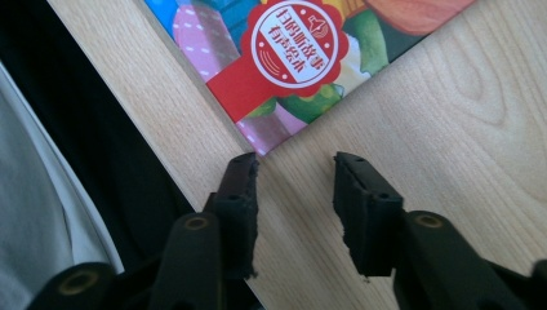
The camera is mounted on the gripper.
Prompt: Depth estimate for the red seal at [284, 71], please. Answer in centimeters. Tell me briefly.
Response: About 10cm.

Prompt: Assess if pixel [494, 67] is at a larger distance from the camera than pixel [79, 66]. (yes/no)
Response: No

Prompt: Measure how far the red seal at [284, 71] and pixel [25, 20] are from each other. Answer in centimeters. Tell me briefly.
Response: roughly 17cm

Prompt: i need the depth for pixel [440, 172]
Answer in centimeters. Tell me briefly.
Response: Looks like 11cm.

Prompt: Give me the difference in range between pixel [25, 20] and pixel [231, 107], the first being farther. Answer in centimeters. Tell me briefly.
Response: 6cm behind.

